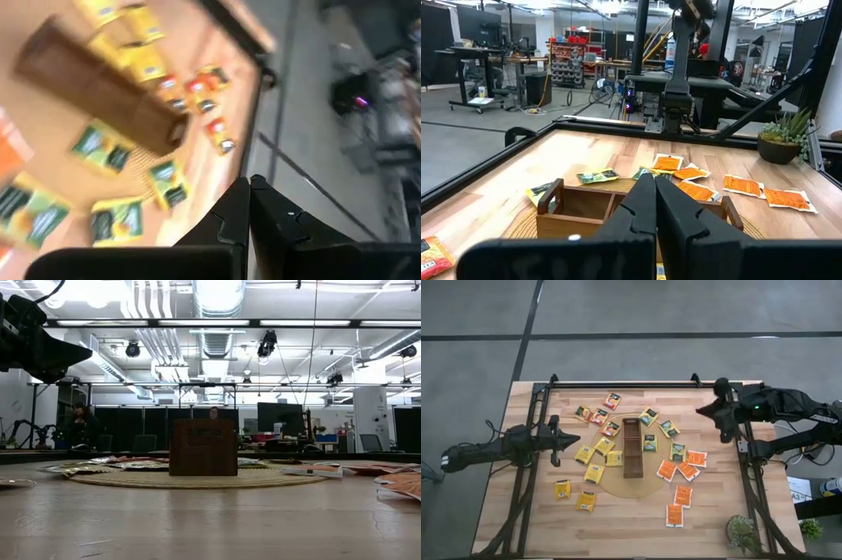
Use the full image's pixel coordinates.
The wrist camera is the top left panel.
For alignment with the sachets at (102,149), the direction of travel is left.
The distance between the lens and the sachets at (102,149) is 40 cm.
